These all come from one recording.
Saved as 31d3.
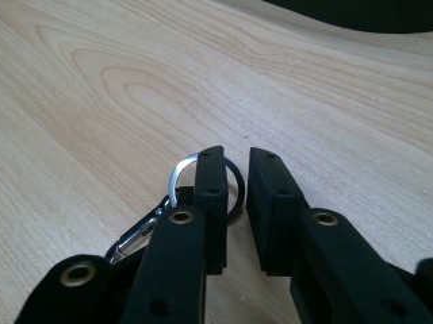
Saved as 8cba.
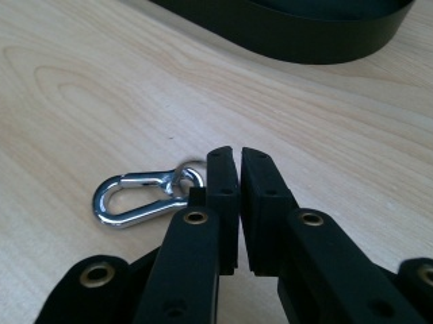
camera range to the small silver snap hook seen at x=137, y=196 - 0.133 m.
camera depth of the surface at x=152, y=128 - 0.152 m.
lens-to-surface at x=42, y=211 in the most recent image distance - 0.127 m.
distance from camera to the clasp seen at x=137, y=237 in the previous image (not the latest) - 0.105 m.
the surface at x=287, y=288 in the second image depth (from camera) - 0.073 m.
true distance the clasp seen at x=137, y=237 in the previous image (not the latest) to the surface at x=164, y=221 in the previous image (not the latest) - 0.042 m.
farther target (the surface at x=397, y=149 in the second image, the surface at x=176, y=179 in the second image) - The surface at x=397, y=149 in the second image.
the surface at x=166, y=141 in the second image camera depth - 0.149 m.
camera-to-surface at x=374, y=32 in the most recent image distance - 0.171 m.
